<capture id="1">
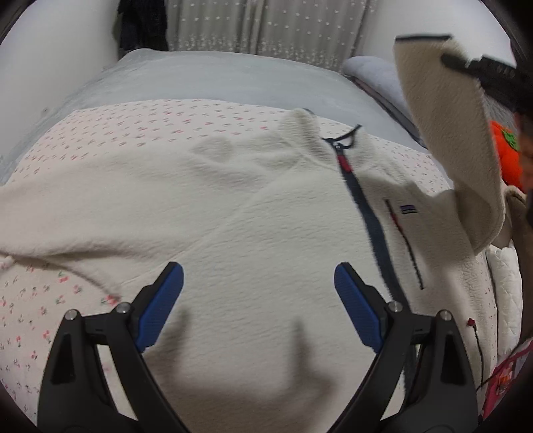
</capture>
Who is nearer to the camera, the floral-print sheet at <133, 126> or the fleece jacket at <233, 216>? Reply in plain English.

The nearer one is the fleece jacket.

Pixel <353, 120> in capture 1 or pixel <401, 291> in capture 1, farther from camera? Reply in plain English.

Pixel <353, 120> in capture 1, it's more distant.

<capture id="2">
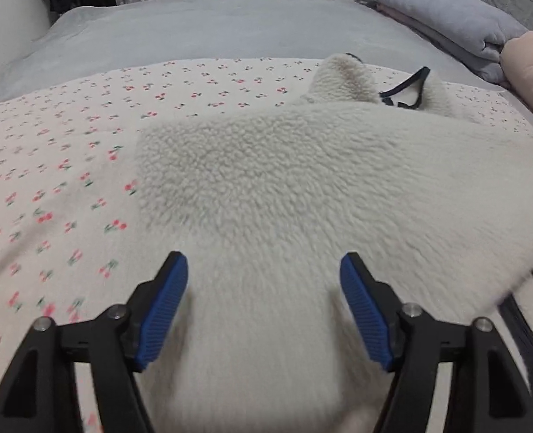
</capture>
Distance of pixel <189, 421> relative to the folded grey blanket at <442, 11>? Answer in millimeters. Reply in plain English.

roughly 1069 mm

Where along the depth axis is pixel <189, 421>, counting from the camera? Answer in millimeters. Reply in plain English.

Roughly 90 mm from the viewpoint.

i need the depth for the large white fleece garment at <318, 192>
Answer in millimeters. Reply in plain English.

Somewhere near 154 mm.

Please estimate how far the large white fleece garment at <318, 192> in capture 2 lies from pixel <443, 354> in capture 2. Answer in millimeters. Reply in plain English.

I'd say 110 mm.

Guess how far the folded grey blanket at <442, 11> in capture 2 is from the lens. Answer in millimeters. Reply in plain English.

It's 553 mm away.

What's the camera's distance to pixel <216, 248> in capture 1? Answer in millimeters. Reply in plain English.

It's roughly 178 mm from the lens.

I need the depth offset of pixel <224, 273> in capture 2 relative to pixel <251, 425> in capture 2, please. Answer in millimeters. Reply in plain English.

Roughly 45 mm.

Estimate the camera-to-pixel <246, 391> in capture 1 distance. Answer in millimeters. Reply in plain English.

111 mm.

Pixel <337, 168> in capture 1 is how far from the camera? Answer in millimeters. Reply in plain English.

It's roughly 294 mm from the lens.

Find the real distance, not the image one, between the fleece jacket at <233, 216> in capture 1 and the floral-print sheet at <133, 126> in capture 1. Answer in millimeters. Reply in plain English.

287 mm or so.

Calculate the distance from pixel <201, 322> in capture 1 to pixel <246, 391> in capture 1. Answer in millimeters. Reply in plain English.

Roughly 66 mm in a straight line.

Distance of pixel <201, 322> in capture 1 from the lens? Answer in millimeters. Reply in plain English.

138 mm, roughly.

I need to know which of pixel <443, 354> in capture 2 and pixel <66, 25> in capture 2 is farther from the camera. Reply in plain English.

That would be pixel <66, 25> in capture 2.

